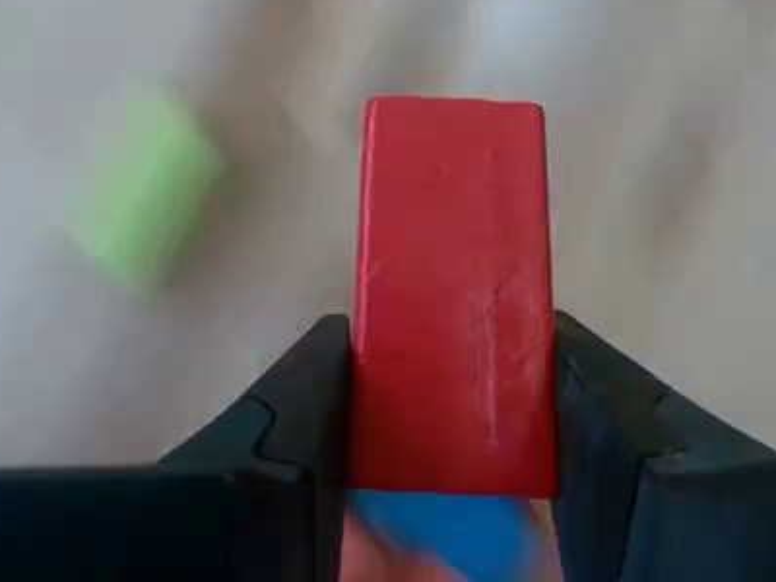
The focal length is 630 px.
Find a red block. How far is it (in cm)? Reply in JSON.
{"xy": [452, 253], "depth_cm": 9.2}
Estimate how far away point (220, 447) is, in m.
0.06
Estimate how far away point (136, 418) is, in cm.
23.6
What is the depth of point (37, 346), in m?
0.23
